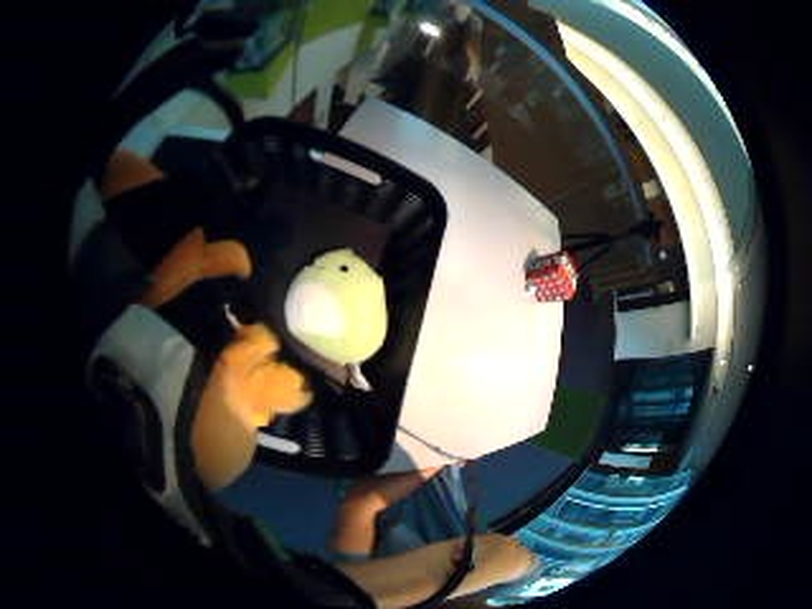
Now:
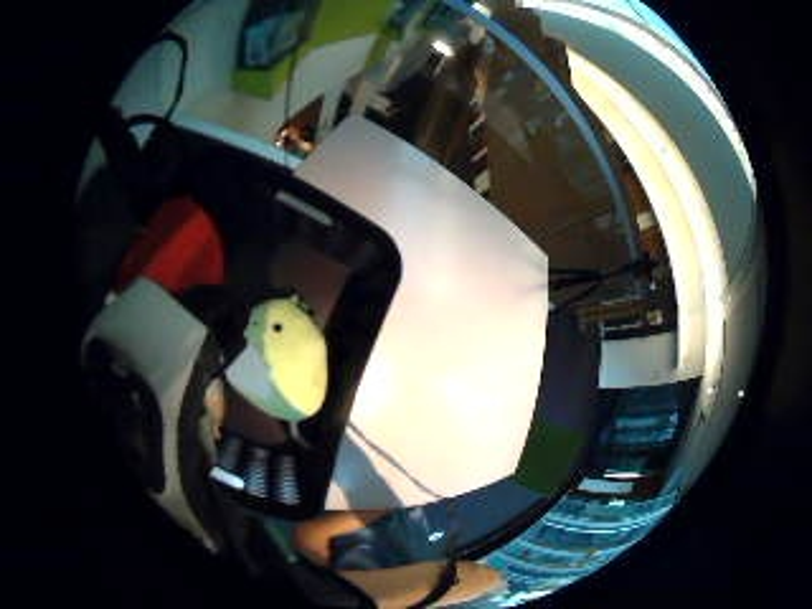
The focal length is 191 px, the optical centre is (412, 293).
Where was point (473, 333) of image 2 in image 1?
[502, 285]
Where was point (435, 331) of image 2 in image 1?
[469, 281]
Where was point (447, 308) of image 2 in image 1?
[478, 261]
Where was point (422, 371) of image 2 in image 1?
[462, 318]
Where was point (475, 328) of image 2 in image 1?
[503, 280]
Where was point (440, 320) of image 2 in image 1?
[473, 272]
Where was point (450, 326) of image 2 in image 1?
[482, 277]
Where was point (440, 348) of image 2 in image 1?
[475, 297]
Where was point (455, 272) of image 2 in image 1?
[481, 230]
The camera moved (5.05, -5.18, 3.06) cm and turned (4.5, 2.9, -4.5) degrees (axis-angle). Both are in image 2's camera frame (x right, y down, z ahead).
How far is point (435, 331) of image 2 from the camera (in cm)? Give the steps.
Same point in image 1: (469, 281)
Lens distortion: small
Corrected for the turn = (469, 281) rotated by (-4.5, -2.9, 4.5) degrees = (459, 300)
Shift in y = 300 - 331 = -31 px
Pixels from centre = 300 - 293 = 7 px
Depth = (focal length * move down - pixels from centre * move ahead) / shift = (191 * (-5.18) - 7 * 3.06) / (-31) = (-989.38 - 21.42) / (-31) = -1010.8 / (-31) = 32.6 cm
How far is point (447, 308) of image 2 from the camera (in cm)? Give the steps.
Same point in image 1: (478, 261)
Lens distortion: small
Corrected for the turn = (478, 261) rotated by (-4.5, -2.9, 4.5) degrees = (468, 281)
Shift in y = 281 - 308 = -27 px
Pixels from centre = 281 - 293 = -12 px
Depth = (focal length * move down - pixels from centre * move ahead) / shift = (191 * (-5.18) - (-12) * 3.06) / (-27) = (-989.38 - (-36.72)) / (-27) = -952.66 / (-27) = 35.3 cm
